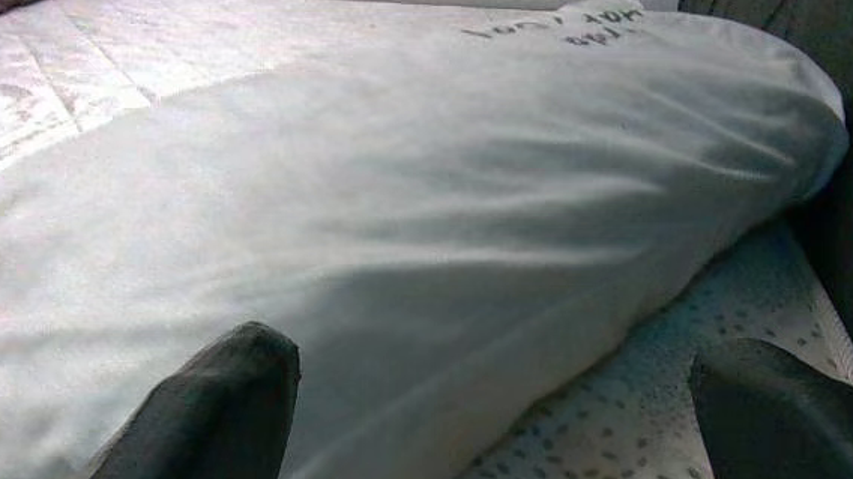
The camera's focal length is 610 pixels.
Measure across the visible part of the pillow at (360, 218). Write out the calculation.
Physical span ≈ 23.9 cm
Opposite edges: (293, 66), (468, 460)
Span in the image = √((468 − 293)² + (460 − 66)²) = 431 px
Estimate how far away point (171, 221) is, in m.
0.24
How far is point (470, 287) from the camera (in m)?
0.26
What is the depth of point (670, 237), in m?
0.34
